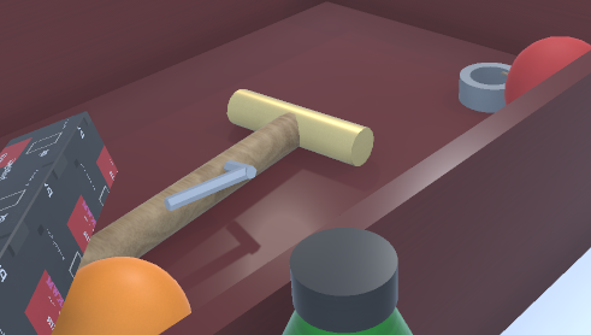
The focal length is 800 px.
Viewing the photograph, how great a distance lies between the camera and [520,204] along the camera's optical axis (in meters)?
0.367

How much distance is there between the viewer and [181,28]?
0.687m

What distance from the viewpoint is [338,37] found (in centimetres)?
72.5

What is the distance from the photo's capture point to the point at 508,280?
1.268 feet

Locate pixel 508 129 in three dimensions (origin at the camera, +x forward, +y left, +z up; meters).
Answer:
(0.334, -0.089, 0.016)

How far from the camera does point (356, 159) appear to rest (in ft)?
1.742

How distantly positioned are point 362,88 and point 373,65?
4.4 cm

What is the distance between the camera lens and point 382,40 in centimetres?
71.4

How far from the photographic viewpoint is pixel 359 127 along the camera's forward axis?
52.8 centimetres

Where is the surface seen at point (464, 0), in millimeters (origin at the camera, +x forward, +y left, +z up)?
(685, -145, 144)

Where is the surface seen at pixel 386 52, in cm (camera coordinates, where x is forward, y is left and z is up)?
(69.1, -7.9, 10.0)

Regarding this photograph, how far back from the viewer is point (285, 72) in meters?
0.668

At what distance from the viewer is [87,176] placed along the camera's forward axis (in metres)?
0.408
